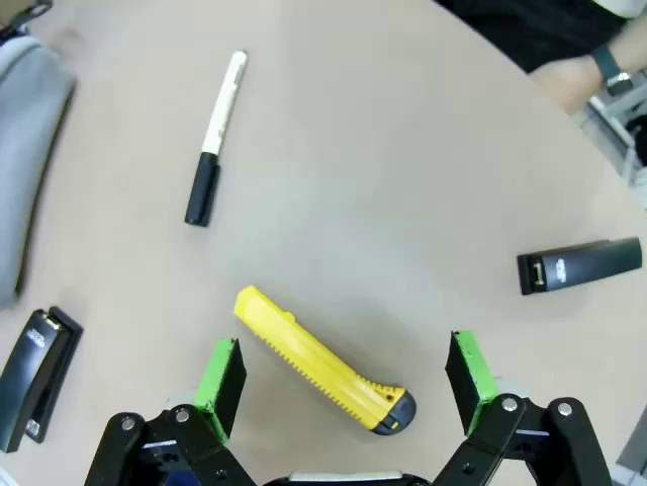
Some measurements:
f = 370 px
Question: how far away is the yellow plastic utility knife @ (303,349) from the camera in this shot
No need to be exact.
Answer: 24 cm.

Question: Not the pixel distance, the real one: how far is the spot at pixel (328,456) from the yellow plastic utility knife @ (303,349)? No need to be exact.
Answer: 9 cm.

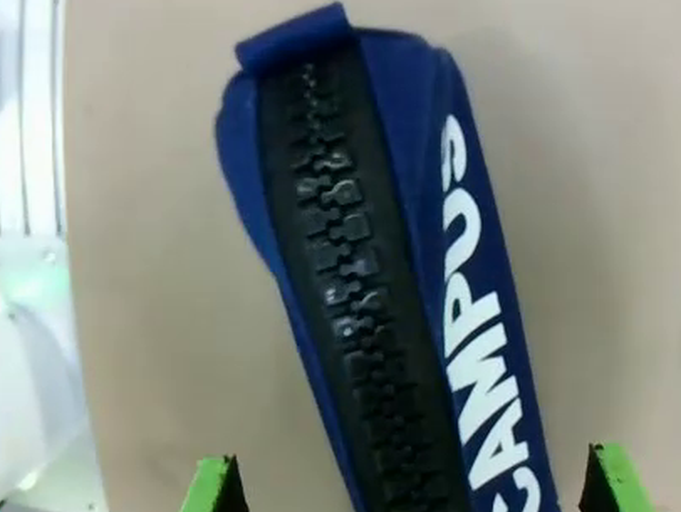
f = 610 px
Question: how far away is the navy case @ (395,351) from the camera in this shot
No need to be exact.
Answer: 13 cm.

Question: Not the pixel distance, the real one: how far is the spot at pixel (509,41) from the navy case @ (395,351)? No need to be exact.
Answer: 13 cm.

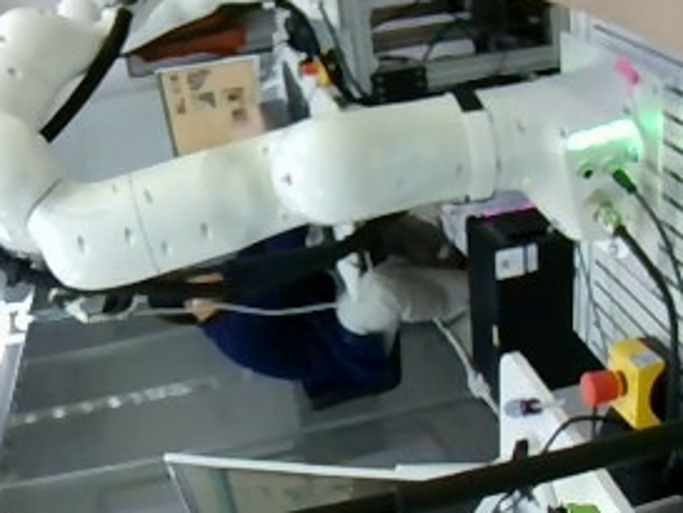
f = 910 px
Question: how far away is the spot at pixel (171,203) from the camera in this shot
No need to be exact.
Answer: 89 cm.

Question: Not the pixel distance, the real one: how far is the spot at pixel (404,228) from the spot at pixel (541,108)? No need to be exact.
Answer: 192 cm.

